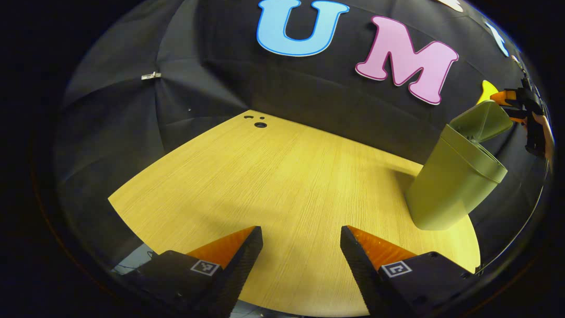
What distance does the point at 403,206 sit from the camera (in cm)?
38.9

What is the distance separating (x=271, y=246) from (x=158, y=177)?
0.333 metres

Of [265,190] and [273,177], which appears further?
[273,177]

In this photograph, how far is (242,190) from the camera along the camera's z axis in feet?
1.245

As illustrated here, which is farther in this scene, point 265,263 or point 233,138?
point 233,138

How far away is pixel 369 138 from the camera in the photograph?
0.649m

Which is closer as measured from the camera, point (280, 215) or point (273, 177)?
point (280, 215)

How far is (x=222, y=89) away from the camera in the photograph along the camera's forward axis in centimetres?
68.7

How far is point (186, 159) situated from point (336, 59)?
61.0cm

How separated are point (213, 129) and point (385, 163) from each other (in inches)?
28.12

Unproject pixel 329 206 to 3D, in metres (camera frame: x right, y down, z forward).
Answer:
(0.111, 0.131, 0.377)

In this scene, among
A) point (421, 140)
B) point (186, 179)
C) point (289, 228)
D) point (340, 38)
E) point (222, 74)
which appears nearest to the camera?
point (289, 228)

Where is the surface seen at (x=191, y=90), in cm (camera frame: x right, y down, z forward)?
(-43.4, -35.3, 64.0)

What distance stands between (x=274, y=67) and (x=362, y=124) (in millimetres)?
443

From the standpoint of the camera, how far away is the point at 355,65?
0.461m

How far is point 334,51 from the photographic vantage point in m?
0.451

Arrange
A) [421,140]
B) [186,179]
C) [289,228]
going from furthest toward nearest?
[421,140] > [186,179] > [289,228]

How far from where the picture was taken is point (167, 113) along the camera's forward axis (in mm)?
631

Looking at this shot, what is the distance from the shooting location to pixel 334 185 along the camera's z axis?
44.8cm

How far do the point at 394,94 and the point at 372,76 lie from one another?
11.5cm

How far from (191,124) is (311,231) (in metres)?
0.763

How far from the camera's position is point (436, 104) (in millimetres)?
402

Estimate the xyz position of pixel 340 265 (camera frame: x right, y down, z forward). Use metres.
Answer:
(0.100, 0.227, 0.238)
